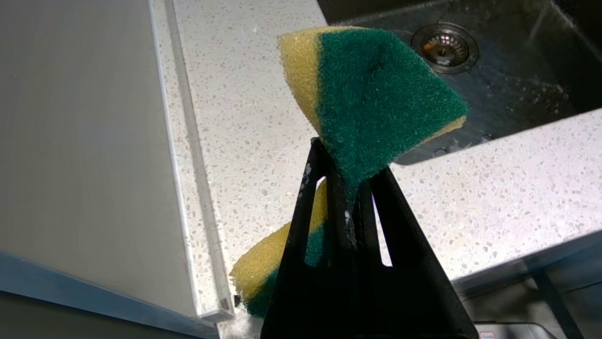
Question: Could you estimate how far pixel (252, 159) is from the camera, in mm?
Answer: 319

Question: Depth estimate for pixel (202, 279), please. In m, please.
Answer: 0.275

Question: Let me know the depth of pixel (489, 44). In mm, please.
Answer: 627

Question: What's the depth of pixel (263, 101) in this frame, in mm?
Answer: 338

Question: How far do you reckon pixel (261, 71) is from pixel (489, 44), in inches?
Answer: 17.8

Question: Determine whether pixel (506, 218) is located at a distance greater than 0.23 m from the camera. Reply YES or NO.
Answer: YES

